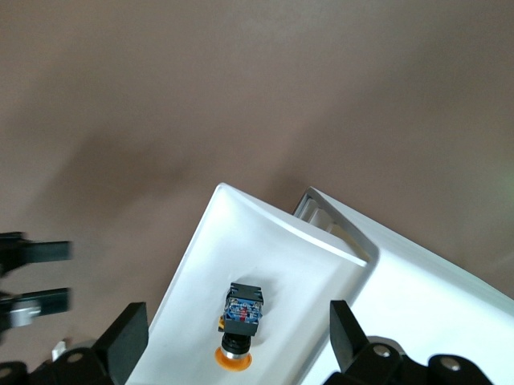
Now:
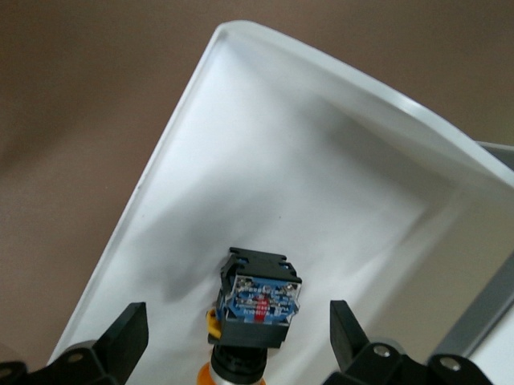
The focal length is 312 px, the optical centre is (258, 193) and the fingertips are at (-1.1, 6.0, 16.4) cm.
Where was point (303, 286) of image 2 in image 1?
[267, 304]
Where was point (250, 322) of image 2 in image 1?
[238, 321]
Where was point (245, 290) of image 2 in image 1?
[233, 304]
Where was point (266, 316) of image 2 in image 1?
[245, 318]
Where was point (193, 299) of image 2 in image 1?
[215, 309]
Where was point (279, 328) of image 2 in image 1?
[253, 325]
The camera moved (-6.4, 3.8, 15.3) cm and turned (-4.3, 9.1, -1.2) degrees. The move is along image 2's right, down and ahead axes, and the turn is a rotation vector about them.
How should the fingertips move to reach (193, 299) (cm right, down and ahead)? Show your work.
Match in image 1: (215, 309)
Lens distortion: small
With the camera's turn undone = (215, 309) rotated by (4.3, -9.1, 1.2) degrees = (162, 285)
Disparity in x = 162 − 193 = -31 px
Pixels from centre = 162 − 258 = -96 px
Depth = (focal length × move right − pixels from centre × move ahead) / disparity = (312 × (-6.4) − (-96) × 15.3) / (-31) = (-1996.8 − (-1468.8)) / (-31) = -528 / (-31) = 17.0 cm
Right of the camera = (x − centre x) × depth / focal length = (193 − 258) × 17.0 / 312 = -3.5 cm
Down from the camera = (y − centre y) × depth / focal length = (299 − 193) × 17.0 / 312 = 5.8 cm
Offset = (right, down, depth) − fingertips = (-3.5, 5.8, 17.0) − (-1.1, 6.0, 16.4) = (-2.4, -0.2, 0.6) cm
Between the fingers? maybe
